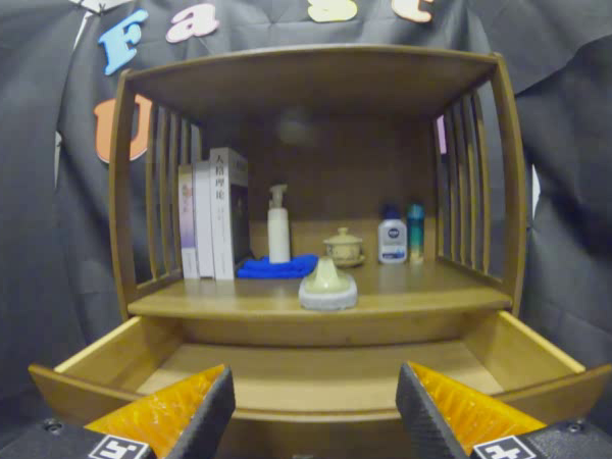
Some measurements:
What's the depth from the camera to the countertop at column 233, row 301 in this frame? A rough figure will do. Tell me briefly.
0.45 m, roughly.
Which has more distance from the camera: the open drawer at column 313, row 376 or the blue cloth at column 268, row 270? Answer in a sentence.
It's the blue cloth.
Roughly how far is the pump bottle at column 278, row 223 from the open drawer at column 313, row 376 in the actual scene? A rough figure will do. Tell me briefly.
roughly 0.38 m
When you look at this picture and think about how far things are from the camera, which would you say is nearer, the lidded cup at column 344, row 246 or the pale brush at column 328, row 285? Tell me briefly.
The pale brush, it seems.
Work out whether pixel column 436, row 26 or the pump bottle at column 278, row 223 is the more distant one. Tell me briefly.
Looks like pixel column 436, row 26.
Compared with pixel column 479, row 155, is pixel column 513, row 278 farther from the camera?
Nope
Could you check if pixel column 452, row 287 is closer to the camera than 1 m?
Yep
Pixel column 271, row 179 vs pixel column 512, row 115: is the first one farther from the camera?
Yep
